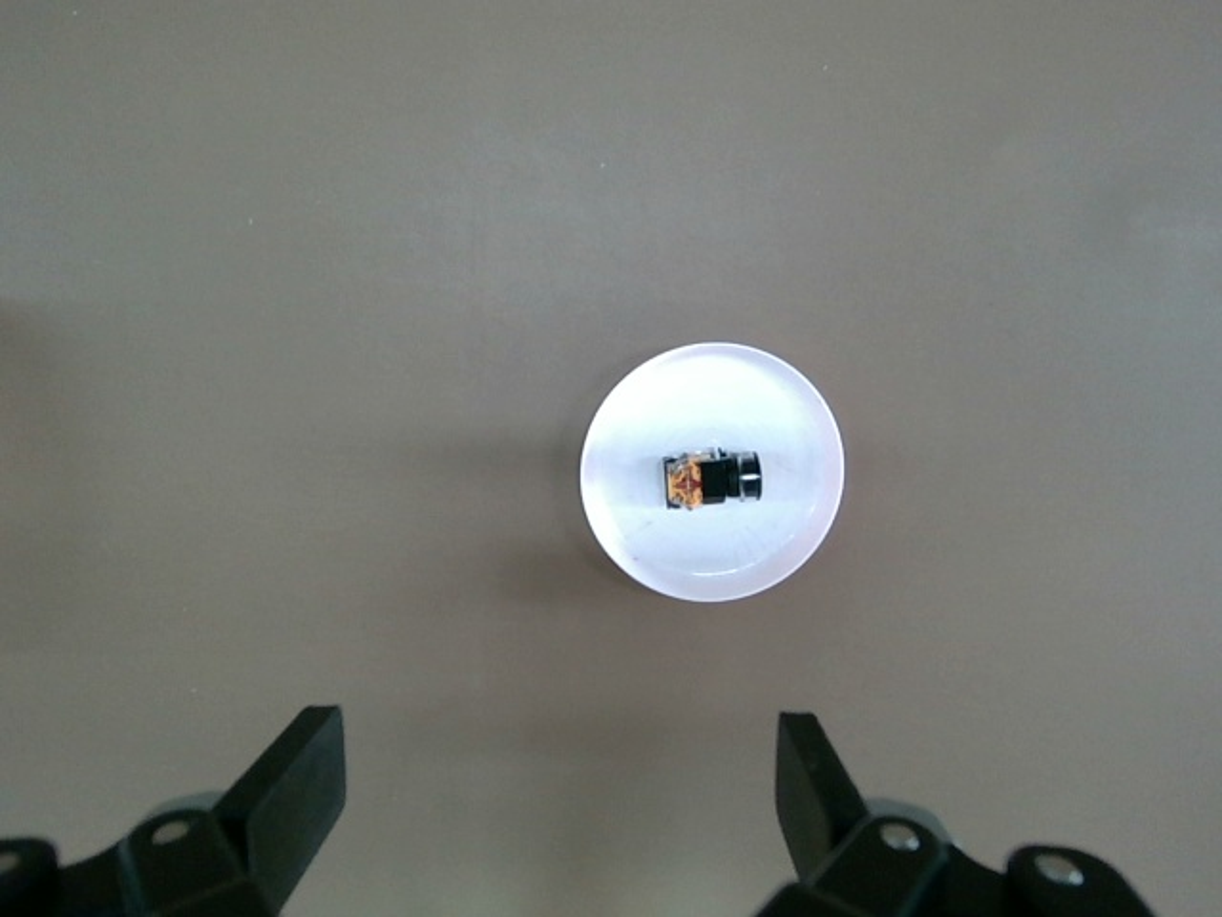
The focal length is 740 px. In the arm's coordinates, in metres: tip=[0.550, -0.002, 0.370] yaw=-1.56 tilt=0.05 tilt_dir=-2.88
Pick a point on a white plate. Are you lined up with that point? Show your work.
White plate: pixel (701, 396)
Where the gripper would land: (589, 466)
Gap right in the picture ~ 0.079 m
Gap up in the picture ~ 0.046 m
Picture right, in the arm's axes = (cos(yaw), sin(yaw)) = (cos(-1.56), sin(-1.56)) = (0.011, -1.000)
Picture up, in the arm's axes = (-sin(yaw), cos(yaw)) = (1.000, 0.011)
Move = gap right * picture right + gap up * picture up = 0.079 * (0.011, -1.000) + 0.046 * (1.000, 0.011) = (0.047, -0.078) m
New position = tip + move = (0.550, -0.002) + (0.047, -0.078) = (0.597, -0.080) m
Distance to move = sqrt(0.047**2 + (-0.078)**2) = 0.091 m
Lined up (within 0.02 m)? 0.091 >= 0.02, so no
